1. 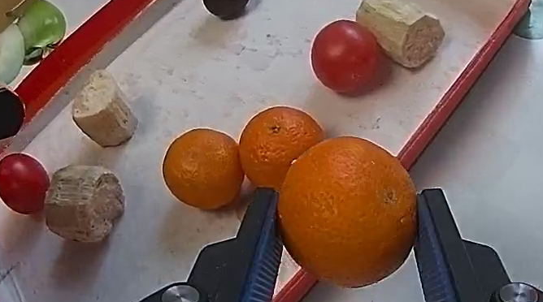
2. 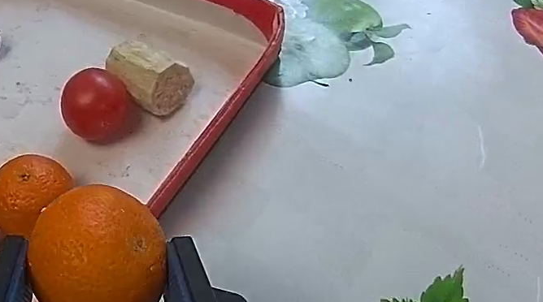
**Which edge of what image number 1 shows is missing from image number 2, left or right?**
Left

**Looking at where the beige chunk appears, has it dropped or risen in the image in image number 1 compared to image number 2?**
Risen

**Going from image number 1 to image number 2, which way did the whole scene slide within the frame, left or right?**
Left

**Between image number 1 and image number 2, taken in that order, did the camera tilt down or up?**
Up

